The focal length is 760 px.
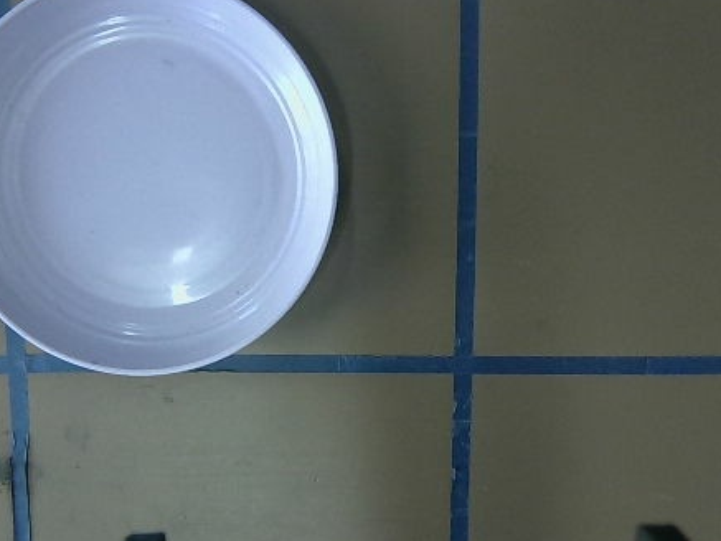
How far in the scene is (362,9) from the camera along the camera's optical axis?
394 millimetres

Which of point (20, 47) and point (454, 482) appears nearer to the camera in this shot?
point (20, 47)

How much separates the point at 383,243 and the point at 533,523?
17.5 cm

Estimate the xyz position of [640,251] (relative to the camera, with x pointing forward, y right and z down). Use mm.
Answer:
(408, 148, -10)

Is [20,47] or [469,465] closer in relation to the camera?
[20,47]

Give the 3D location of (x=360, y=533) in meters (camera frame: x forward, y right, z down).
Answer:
(0.421, 0.000, 0.145)

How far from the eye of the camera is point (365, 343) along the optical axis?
0.411 m

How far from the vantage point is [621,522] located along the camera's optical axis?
42.2cm

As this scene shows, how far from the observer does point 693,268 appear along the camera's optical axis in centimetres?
40.9

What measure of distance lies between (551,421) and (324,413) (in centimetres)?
12.3

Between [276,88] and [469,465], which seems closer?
[276,88]

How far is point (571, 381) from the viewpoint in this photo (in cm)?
41.4

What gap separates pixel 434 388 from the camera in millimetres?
414

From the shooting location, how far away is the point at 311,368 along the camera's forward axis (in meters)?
0.412

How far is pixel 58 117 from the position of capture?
393mm

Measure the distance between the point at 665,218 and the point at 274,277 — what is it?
20.8cm

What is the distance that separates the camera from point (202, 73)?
393mm

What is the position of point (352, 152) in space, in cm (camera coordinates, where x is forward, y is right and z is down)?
(40.1, -0.4, -6.2)

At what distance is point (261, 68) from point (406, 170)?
91 mm

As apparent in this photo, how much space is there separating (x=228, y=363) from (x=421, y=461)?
11.8 cm

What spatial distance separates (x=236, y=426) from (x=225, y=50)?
0.200 m
